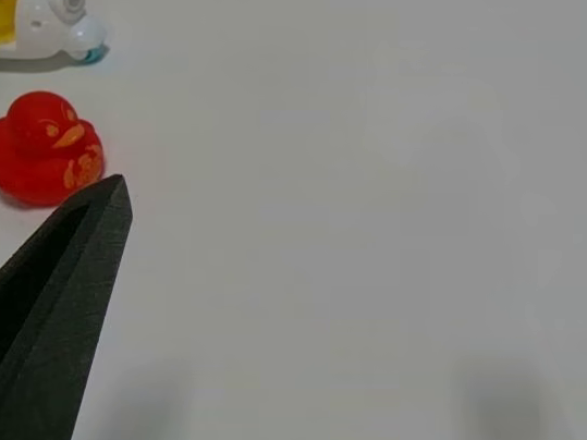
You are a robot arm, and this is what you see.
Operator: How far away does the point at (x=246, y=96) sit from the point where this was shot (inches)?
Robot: 13.2 inches.
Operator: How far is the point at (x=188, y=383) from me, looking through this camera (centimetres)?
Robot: 22.2 centimetres.
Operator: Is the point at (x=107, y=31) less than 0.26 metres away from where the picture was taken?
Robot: Nope.
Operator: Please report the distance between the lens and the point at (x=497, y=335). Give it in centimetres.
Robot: 21.9 centimetres.
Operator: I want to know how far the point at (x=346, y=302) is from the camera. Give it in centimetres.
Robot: 23.7 centimetres.
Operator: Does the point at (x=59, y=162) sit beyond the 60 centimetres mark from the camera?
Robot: Nope.
